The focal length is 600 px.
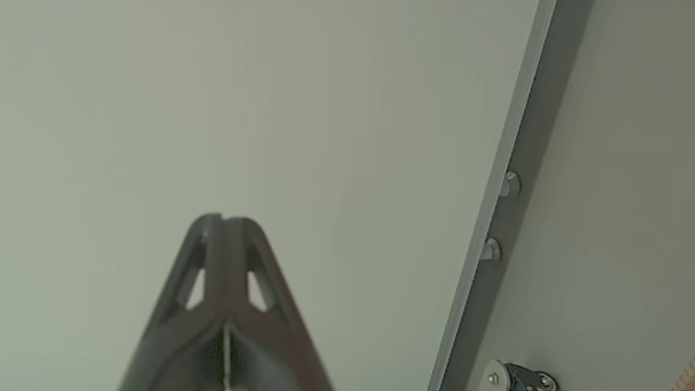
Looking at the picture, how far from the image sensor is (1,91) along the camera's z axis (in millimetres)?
564

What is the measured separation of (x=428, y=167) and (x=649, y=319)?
0.27 metres

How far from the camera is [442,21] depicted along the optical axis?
67.7cm

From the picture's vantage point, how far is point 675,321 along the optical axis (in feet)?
2.12

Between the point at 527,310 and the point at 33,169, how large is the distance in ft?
2.18

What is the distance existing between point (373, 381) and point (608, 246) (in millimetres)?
394

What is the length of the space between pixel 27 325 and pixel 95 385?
141 millimetres

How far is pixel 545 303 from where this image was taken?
0.83 meters

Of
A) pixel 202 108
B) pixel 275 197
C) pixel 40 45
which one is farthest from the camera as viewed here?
pixel 275 197

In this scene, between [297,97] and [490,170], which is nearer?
[297,97]

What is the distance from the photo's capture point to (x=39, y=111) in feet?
1.93

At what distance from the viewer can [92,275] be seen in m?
0.70

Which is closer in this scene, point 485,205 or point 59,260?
point 59,260

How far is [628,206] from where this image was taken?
2.297 feet

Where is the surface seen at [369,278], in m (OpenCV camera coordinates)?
(0.028, 0.112, 0.834)

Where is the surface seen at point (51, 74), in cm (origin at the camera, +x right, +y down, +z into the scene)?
(-30.9, -12.9, 57.4)

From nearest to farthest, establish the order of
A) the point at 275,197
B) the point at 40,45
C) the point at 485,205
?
the point at 40,45 → the point at 275,197 → the point at 485,205

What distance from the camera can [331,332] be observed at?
2.834 ft

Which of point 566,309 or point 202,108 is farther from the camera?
point 566,309

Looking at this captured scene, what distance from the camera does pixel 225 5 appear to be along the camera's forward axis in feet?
1.96

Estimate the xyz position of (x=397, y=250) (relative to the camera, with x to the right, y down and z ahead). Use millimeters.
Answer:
(63, 73, 822)

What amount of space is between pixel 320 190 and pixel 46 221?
0.34m
